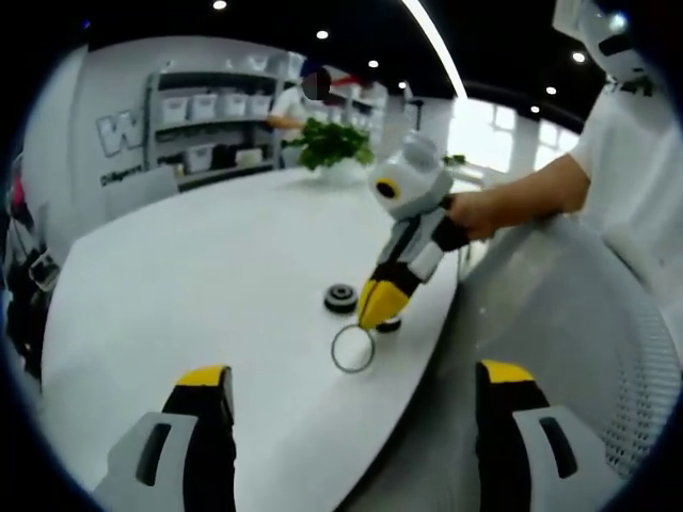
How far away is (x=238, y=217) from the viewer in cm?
56.4

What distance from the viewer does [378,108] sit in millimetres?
3814

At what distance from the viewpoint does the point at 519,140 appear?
3227mm

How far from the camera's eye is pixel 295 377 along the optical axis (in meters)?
0.196

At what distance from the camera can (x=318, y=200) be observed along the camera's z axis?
73.6 centimetres

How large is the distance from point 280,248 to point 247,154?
2.397 m

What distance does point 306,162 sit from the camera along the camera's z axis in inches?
34.93

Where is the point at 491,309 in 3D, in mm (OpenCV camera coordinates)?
(180, 59, 243)

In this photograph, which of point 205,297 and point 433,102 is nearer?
point 205,297

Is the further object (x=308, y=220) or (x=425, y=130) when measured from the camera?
(x=425, y=130)

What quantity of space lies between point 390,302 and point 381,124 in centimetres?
493.0

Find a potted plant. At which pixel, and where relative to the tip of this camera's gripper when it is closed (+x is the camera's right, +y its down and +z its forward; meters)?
(332, 145), offset (-0.071, -0.528, 0.705)

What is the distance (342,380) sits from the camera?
7.84 inches

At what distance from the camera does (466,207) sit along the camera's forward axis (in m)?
0.214

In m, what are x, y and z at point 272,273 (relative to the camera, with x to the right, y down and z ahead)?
(-0.121, 0.016, 0.346)

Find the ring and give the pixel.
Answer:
(336, 349)

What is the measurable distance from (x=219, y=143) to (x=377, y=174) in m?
2.828

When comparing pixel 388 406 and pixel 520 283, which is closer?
pixel 388 406

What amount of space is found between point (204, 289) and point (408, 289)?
0.289 meters
